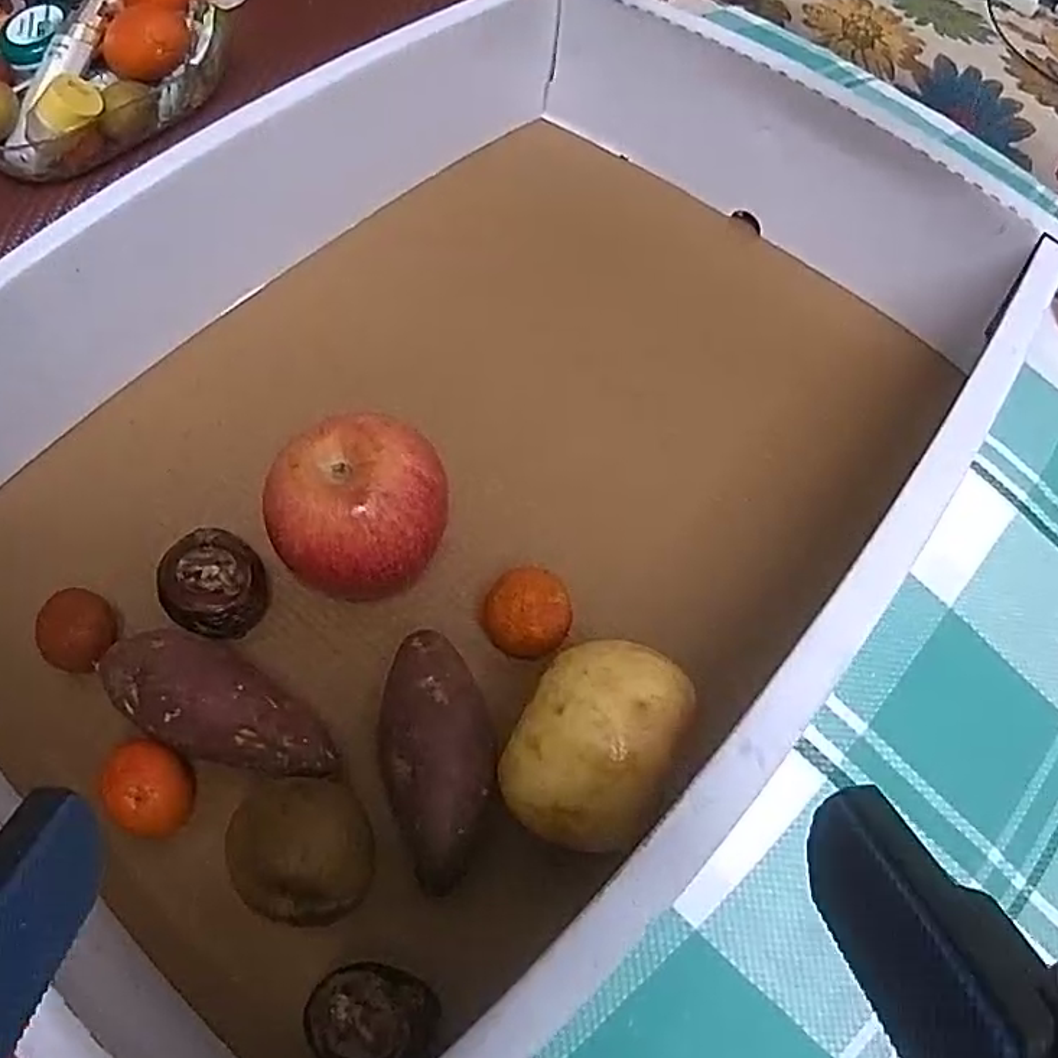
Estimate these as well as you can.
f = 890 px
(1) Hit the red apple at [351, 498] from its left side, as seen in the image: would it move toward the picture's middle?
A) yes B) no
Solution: A
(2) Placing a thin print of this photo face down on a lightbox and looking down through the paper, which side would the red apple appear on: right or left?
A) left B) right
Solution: B
